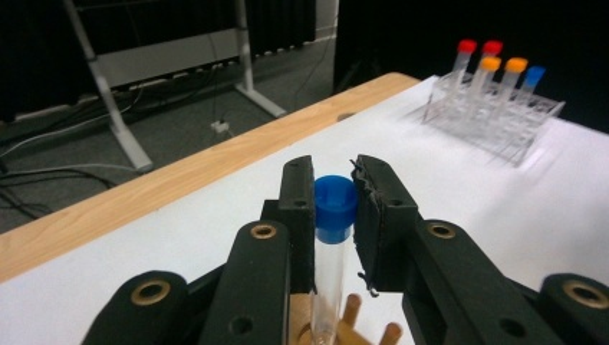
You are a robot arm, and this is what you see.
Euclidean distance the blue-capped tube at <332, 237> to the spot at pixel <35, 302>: 0.314 m
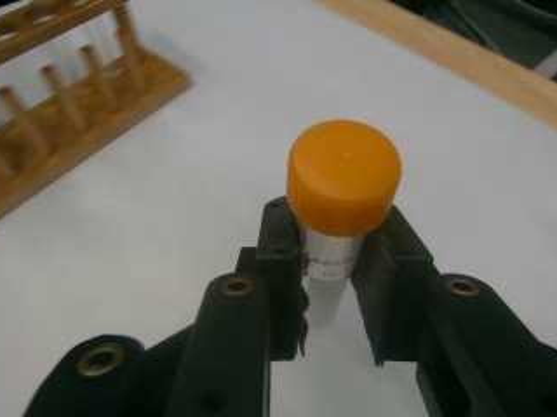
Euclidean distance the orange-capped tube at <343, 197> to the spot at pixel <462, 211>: 0.238 m
